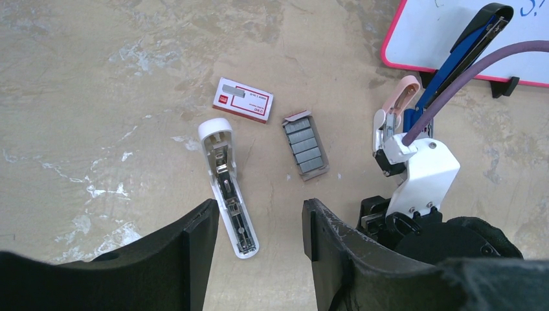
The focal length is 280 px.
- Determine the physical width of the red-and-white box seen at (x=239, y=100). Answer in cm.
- 4.0 cm
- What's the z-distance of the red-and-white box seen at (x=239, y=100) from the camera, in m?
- 0.337 m
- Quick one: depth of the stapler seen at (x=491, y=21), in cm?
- 30.6 cm
